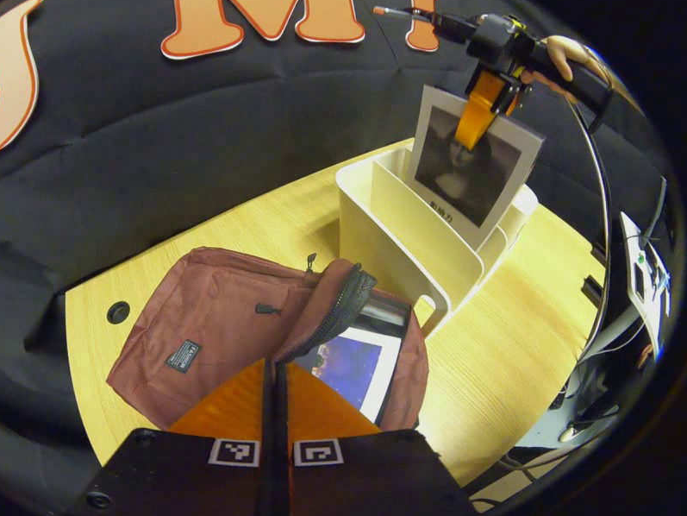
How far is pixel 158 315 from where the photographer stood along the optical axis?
0.31 metres

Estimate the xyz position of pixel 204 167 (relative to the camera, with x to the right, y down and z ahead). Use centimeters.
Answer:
(-24.4, -19.1, 43.1)

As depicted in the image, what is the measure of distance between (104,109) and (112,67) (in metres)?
0.07

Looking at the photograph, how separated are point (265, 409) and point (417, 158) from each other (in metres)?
0.41

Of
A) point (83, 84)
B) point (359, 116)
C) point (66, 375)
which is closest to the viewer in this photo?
point (83, 84)

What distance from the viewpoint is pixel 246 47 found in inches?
11.38

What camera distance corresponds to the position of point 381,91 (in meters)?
0.56

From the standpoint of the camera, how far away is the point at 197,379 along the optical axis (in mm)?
280

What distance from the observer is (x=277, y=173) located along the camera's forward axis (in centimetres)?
57.9

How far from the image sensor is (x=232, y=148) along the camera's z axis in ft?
1.44

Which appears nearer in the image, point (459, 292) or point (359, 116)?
point (459, 292)

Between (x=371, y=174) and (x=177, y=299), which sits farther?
(x=371, y=174)

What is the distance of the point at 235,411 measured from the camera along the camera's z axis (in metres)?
0.09

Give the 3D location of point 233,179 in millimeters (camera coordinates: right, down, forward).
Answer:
(-215, -184, 503)

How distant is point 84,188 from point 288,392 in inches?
18.21

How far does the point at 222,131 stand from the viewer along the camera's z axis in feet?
1.29

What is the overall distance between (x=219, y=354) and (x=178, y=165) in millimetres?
360

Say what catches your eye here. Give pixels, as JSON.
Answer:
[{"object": "white bookshelf", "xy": [405, 241]}, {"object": "wooden tabletop", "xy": [509, 353]}]
